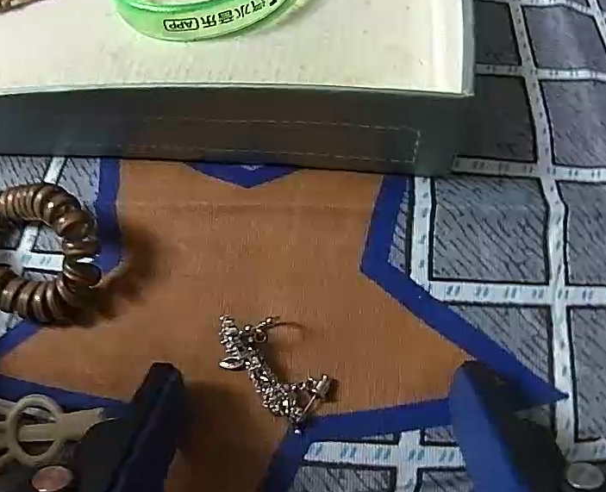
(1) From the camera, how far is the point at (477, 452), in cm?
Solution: 9 centimeters.
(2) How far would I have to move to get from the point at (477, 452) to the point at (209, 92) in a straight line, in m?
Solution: 0.10 meters.
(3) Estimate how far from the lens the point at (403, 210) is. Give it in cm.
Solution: 15 centimeters.
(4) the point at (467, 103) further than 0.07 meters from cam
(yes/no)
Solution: Yes.
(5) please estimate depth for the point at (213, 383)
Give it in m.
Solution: 0.13 meters.
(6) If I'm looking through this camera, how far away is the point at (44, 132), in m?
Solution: 0.15 meters.
